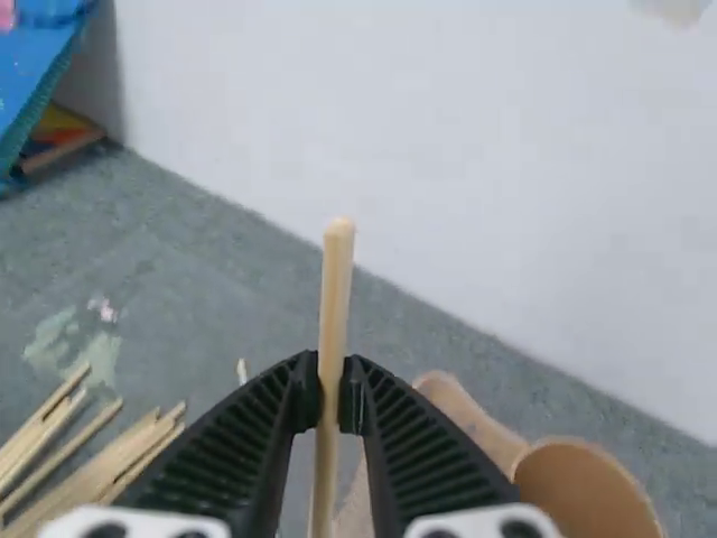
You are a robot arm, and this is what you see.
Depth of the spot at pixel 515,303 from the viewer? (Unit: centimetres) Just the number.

55.5

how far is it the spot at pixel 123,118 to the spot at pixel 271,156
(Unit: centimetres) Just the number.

22.5

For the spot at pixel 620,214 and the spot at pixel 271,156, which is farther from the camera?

spot at pixel 271,156

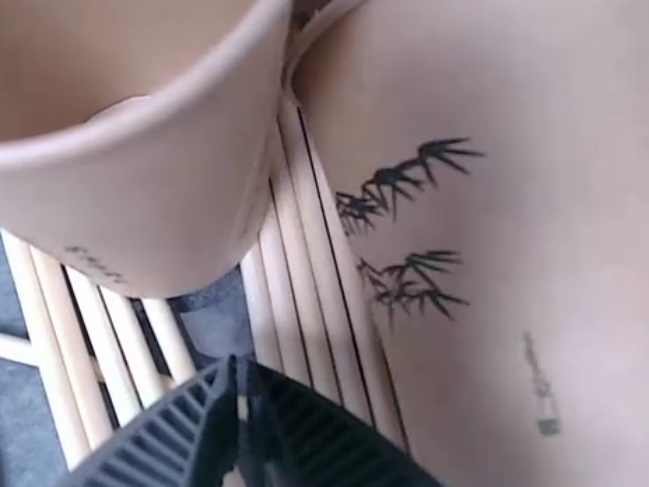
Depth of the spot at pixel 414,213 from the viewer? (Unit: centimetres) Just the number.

10.4

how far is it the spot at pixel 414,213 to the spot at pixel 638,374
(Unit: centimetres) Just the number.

4.1

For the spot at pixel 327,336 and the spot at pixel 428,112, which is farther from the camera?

spot at pixel 327,336

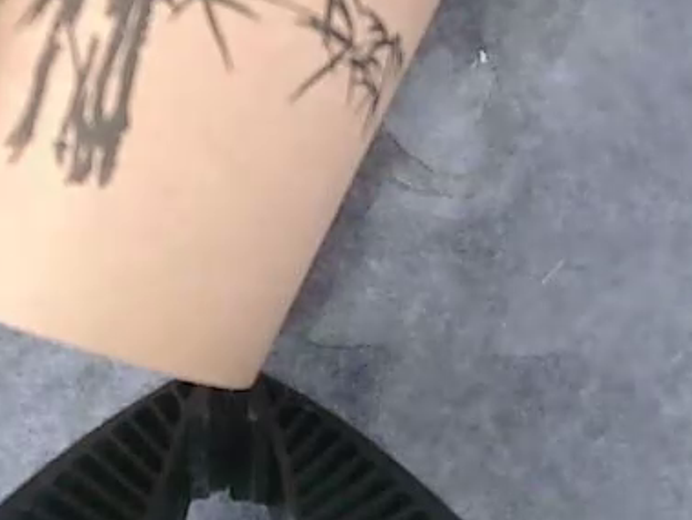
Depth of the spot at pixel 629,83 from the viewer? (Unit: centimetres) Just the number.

15.0

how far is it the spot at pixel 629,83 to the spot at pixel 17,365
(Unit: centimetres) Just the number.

11.7

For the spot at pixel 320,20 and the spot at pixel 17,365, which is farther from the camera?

spot at pixel 17,365

